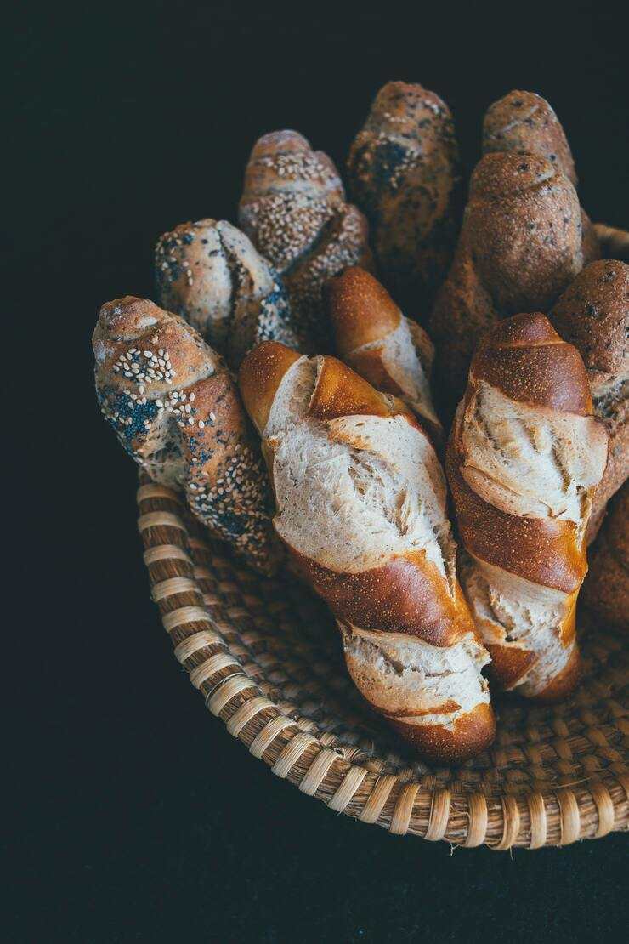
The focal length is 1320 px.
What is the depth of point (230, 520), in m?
0.560
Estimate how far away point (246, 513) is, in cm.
55.8
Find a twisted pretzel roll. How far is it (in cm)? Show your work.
Position in the image: (372, 543)
Edges: (282, 344), (466, 755)
Apparent size = sqrt((466 - 282)^2 + (755 - 344)^2) = 450 px
Physical size ≈ 17.5 cm
Distance from the camera = focal length * physical size / apparent size = 1320 * 17.5 / 450 = 51.3 cm
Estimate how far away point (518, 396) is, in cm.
49.2
